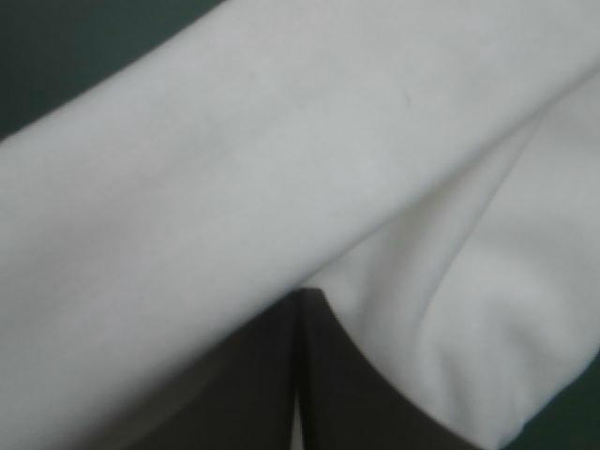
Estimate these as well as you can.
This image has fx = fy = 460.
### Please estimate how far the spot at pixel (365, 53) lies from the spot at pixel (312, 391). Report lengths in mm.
78

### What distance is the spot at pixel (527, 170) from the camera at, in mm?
135

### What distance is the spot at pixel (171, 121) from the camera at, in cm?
10.0

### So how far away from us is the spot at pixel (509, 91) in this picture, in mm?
122

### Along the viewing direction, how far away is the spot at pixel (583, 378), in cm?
14.3

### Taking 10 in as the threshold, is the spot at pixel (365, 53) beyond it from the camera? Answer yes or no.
No

